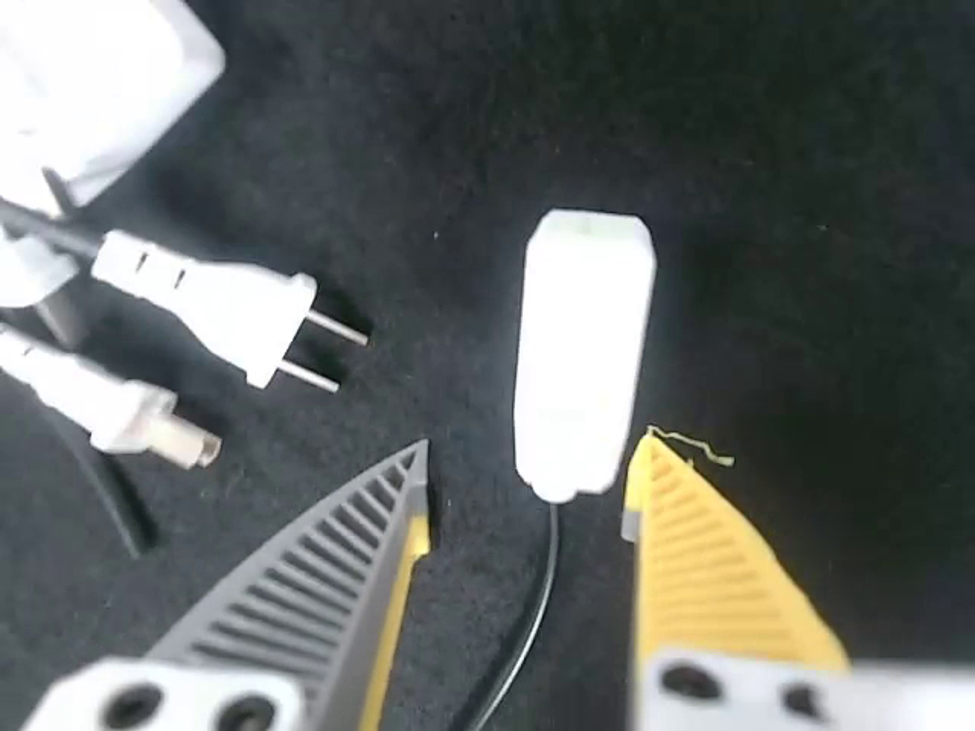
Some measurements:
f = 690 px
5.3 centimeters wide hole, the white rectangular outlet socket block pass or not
Yes
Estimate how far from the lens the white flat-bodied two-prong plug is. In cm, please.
13.4 centimeters
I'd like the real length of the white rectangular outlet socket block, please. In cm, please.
5.6 centimeters
